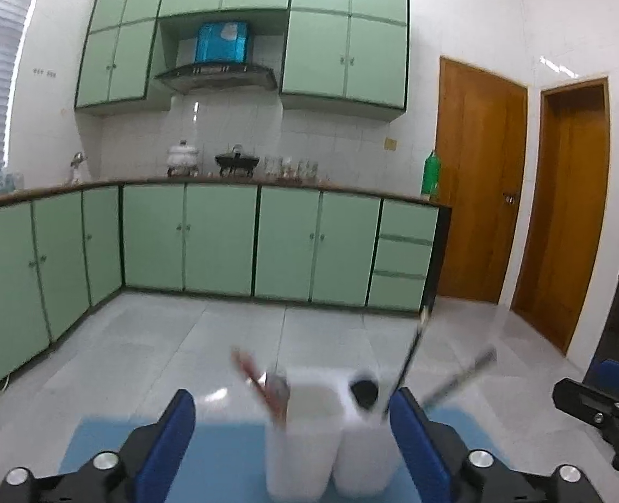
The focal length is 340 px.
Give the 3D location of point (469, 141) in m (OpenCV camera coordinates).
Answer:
(1.256, -0.912, 2.337)

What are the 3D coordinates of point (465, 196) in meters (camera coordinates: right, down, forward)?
(1.234, -0.474, 2.437)

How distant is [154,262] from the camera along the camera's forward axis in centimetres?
199.9

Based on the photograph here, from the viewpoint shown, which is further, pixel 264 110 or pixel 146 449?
pixel 264 110

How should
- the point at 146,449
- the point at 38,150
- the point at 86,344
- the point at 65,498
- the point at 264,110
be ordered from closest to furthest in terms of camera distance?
the point at 65,498 → the point at 146,449 → the point at 86,344 → the point at 38,150 → the point at 264,110

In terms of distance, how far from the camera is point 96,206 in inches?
64.29

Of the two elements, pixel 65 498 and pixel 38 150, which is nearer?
pixel 65 498

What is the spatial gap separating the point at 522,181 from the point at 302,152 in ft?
6.10

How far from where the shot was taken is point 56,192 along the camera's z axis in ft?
4.06

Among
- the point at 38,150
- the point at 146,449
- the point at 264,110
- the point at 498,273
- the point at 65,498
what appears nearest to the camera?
the point at 65,498

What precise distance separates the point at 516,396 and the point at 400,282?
1002 millimetres

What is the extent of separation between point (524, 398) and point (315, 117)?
86.44 inches

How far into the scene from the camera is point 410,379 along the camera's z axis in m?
1.39

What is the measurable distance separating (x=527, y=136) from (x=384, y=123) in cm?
131.0

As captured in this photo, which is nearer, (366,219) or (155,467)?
(155,467)

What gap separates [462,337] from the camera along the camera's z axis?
74.31 inches

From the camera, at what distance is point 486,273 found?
2.58 meters

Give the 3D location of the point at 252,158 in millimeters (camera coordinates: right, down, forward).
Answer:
(-359, -611, 2098)

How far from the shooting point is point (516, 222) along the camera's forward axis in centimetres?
248.8

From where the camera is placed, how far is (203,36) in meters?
1.89

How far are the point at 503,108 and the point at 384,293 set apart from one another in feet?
6.26

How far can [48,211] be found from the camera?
1.18 meters

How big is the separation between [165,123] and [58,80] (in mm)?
939
